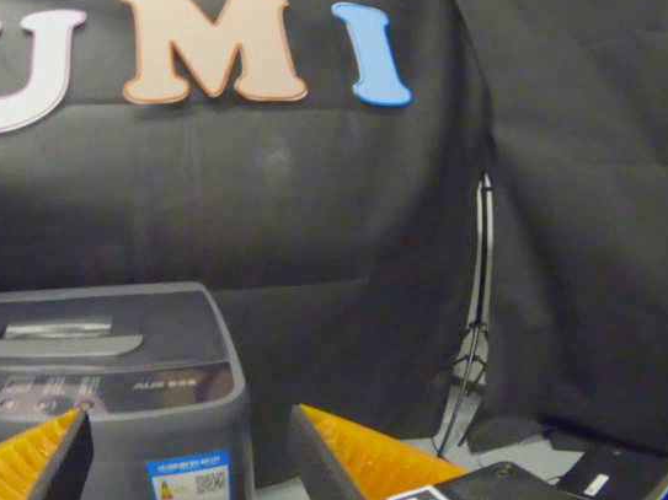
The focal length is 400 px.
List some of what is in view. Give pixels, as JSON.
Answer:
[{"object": "dark flat box", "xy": [608, 476]}, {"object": "dark control strip", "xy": [47, 390]}]

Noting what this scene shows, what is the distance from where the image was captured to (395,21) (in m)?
0.71

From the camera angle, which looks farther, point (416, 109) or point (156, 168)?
point (416, 109)

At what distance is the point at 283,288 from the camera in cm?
64.7

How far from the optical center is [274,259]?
0.63m

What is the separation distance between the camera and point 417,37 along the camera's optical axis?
731 millimetres

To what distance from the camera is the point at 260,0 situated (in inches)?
23.04

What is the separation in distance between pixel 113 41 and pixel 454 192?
27.68 inches

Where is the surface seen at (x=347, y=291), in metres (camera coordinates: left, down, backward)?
(-0.026, 0.082, -0.703)

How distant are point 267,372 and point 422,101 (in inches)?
25.24

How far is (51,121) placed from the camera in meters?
0.44

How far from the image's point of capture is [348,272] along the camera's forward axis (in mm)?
699

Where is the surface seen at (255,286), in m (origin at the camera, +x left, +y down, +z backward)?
(0.122, 0.067, -0.624)

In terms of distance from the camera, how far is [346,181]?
679 millimetres

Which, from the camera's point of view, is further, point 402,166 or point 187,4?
point 402,166

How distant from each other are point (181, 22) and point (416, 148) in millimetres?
480

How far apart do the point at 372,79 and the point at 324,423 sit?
0.70 meters
